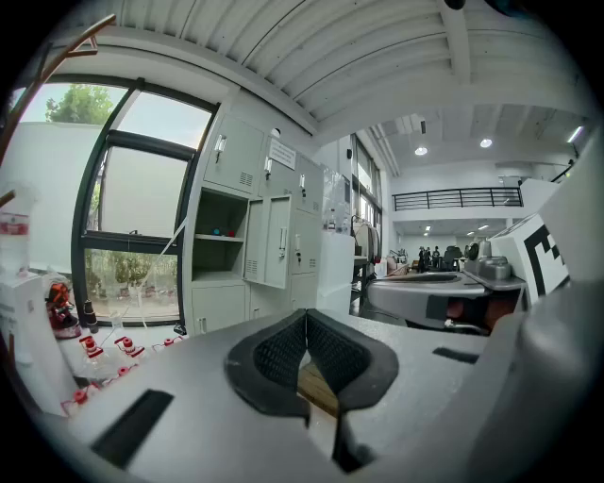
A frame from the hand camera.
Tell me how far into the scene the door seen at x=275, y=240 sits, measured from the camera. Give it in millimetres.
634 mm.
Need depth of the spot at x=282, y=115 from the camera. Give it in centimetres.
I'd estimate 138.6 cm.
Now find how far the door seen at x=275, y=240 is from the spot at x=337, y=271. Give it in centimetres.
Somewhere around 78.0 cm.
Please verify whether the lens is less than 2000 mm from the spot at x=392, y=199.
nope
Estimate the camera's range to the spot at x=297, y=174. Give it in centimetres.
Maybe 95.6 cm.
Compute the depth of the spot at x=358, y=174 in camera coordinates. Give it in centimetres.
I'd estimate 348.0 cm.
